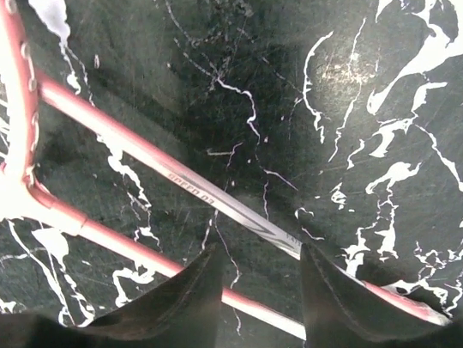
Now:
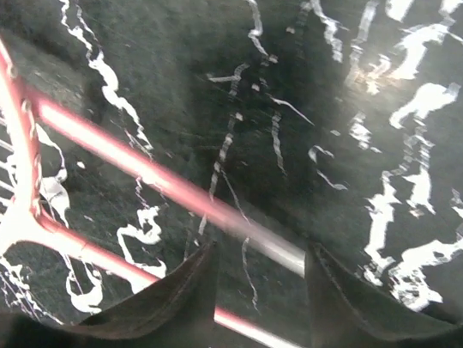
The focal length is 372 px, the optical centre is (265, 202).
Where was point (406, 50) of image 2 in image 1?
[379, 136]
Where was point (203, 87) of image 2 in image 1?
[202, 159]
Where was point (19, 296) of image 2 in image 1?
hidden
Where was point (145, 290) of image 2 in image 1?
on the gripper
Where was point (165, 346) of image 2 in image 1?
on the gripper
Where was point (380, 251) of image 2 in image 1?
hidden
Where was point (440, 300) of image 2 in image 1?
hidden
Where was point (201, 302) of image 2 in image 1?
on the gripper
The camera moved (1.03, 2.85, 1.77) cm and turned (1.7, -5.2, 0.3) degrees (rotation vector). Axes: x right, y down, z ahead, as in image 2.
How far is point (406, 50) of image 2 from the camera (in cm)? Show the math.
In image 1: (379, 136)
Lens distortion: small
Without the rotation = (379, 136) rotated by (-1.7, 5.2, -0.3) degrees = (416, 145)
Parallax in y = 145 - 50 = 95 px
Pixels from centre = 145 - 202 = -57 px
Depth = (focal length * move down - pixels from centre * move ahead) / parallax = (372 * 2.85 - (-57) * 1.77) / 95 = (1060.2 - (-100.89)) / 95 = 1161.09 / 95 = 12.2 cm
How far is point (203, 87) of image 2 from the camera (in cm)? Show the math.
In image 1: (202, 159)
Lens distortion: small
Without the rotation = (202, 159) rotated by (-1.7, 5.2, -0.3) degrees = (236, 171)
Parallax in y = 171 - 87 = 84 px
Pixels from centre = 171 - 202 = -31 px
Depth = (focal length * move down - pixels from centre * move ahead) / parallax = (372 * 2.85 - (-31) * 1.77) / 84 = (1060.2 - (-54.87)) / 84 = 1115.07 / 84 = 13.3 cm
